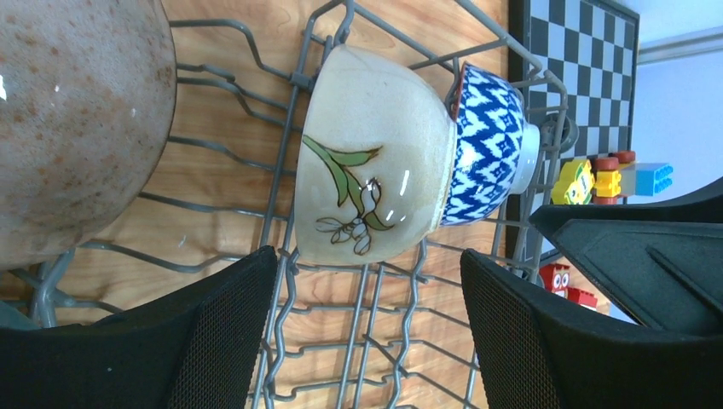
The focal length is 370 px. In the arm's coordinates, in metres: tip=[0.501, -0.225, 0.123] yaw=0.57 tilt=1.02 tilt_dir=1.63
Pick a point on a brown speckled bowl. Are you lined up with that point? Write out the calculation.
Brown speckled bowl: at (89, 53)
Going straight down, the gripper lands at: (338, 247)
Offset right in the image ≈ -0.090 m
Offset up in the image ≈ 0.058 m
Image right, in the arm's axes = (cos(yaw), sin(yaw)) = (cos(0.57), sin(0.57)) = (0.842, 0.540)
Image up, in the arm's axes = (-sin(yaw), cos(yaw)) = (-0.540, 0.842)
Move = offset right × image right + offset up × image up = -0.090 × (0.842, 0.540) + 0.058 × (-0.540, 0.842) = (-0.107, 0.000) m
Target = tip + move = (0.501, -0.225) + (-0.107, 0.000) = (0.394, -0.225) m
Length of the move = √((-0.107)² + 0.000²) = 0.107 m
Lined up (within 0.02 m)? 0.107 ≥ 0.02, so no
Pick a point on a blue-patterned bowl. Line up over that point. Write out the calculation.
Blue-patterned bowl: at (493, 128)
Going straight down, the gripper lands at: (338, 247)
Offset right in the image ≈ 0.094 m
Offset up in the image ≈ 0.063 m
Image right, in the arm's axes = (cos(yaw), sin(yaw)) = (cos(0.57), sin(0.57)) = (0.842, 0.540)
Image up, in the arm's axes = (-sin(yaw), cos(yaw)) = (-0.540, 0.842)
Move = offset right × image right + offset up × image up = 0.094 × (0.842, 0.540) + 0.063 × (-0.540, 0.842) = (0.045, 0.104) m
Target = tip + move = (0.501, -0.225) + (0.045, 0.104) = (0.546, -0.121) m
Length of the move = √(0.045² + 0.104²) = 0.113 m
Lined up to begin with (within 0.02 m)? 0.113 ≥ 0.02, so no
